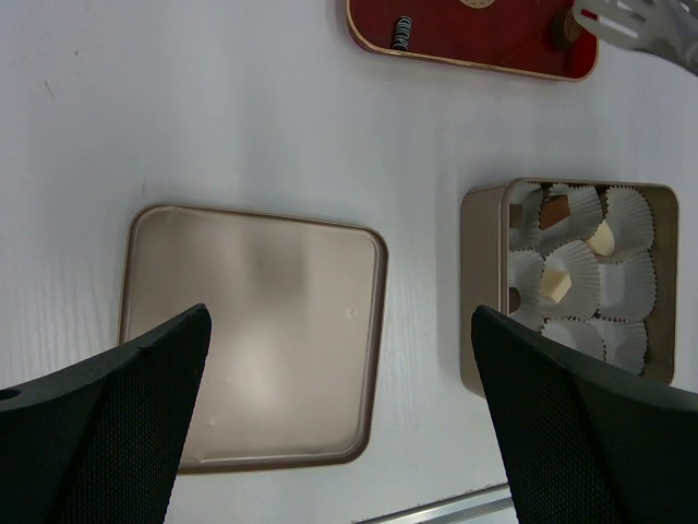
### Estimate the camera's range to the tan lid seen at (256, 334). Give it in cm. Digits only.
31.6

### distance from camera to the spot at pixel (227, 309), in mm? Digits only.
308

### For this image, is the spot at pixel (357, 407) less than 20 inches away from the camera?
yes

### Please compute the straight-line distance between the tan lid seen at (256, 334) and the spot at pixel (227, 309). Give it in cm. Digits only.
2.9

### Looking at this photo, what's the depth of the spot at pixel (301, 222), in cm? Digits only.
32.3

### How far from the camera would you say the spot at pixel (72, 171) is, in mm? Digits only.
274

